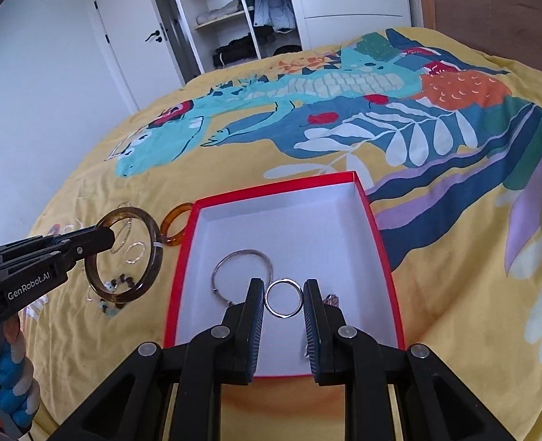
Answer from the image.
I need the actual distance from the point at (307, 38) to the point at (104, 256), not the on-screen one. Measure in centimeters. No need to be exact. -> Estimated: 150 cm.
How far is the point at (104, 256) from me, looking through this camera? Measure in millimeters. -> The camera is 348 mm from the point at (104, 256).
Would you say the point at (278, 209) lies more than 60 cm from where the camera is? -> No
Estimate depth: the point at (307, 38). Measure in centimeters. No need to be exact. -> I'd say 114 cm.
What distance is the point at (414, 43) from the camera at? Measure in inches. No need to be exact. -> Roughly 22 in from the viewpoint.
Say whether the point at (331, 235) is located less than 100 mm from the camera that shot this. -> No
